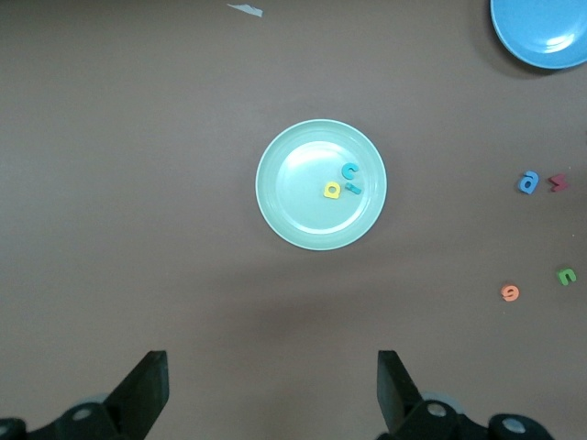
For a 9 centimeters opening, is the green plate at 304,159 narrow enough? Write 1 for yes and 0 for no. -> 0
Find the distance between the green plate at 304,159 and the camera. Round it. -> Roughly 55 centimeters.
